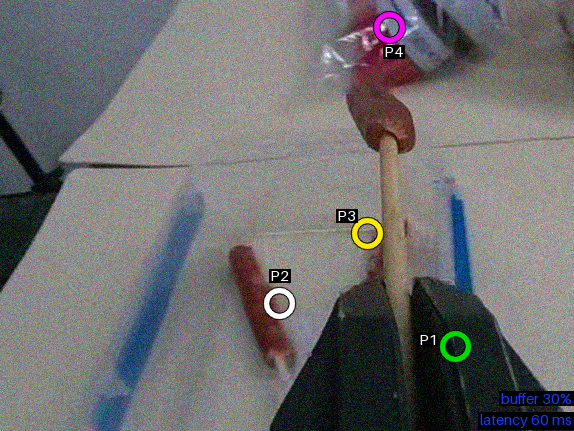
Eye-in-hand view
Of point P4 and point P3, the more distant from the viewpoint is point P4.
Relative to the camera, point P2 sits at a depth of 29.7 centimetres.
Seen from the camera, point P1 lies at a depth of 6.9 centimetres.
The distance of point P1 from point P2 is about 23.1 centimetres.
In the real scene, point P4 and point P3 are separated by 20.4 centimetres, point to point.
